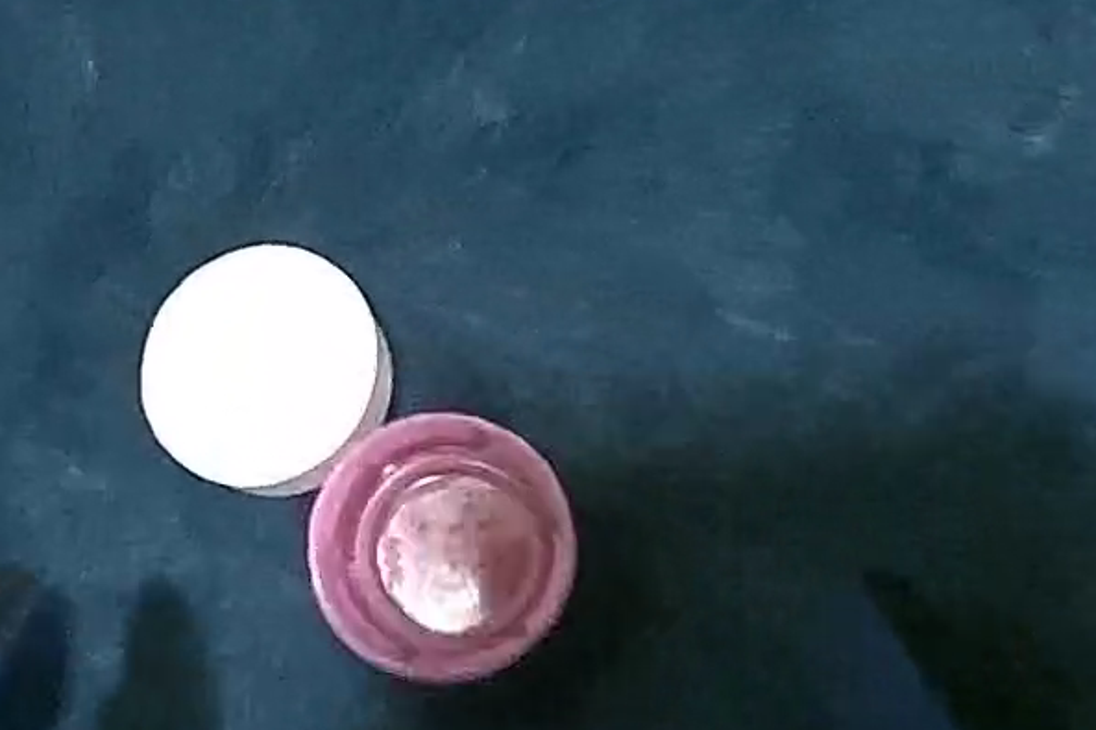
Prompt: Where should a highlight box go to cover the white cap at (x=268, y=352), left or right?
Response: left

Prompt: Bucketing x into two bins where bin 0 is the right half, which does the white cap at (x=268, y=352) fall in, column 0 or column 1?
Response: column 1

